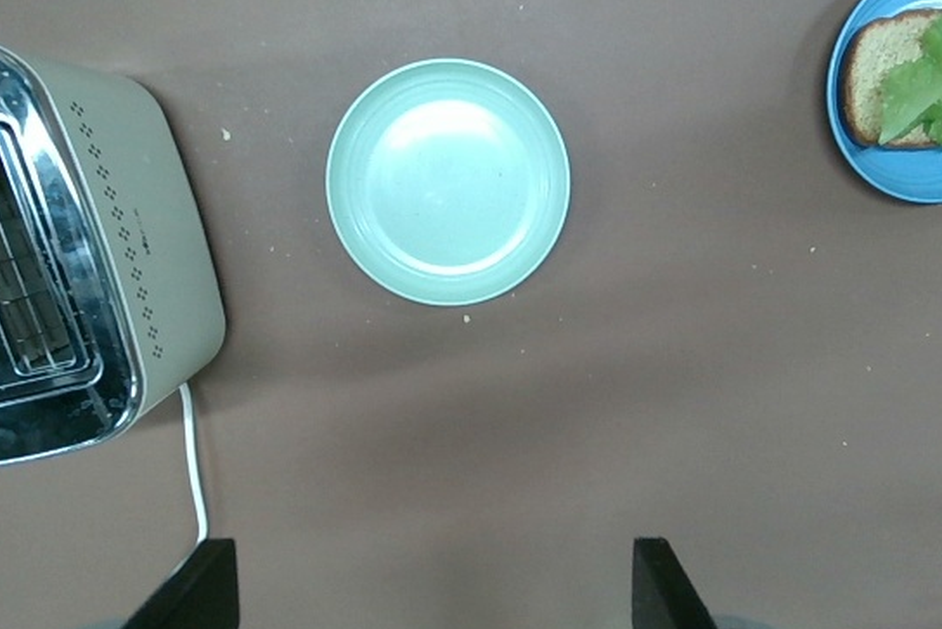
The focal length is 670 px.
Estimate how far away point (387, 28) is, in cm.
54.3
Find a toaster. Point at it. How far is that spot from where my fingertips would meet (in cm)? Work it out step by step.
Where the fingertips would meet: at (438, 552), depth ≈ 16.4 cm
Toaster: at (52, 177), depth ≈ 38.3 cm
Forward = object depth − fingertip depth = 38.3 − 16.4 = 21.9 cm
Right of the fingertips ≈ -23.6 cm
Down from the fingertips ≈ -13.2 cm
Total distance = √(forward² + right² + down²) = √(21.9² + (-23.6)² + (-13.2)²) = 34.8 cm
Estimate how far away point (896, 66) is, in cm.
54.2
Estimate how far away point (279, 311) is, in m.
0.587
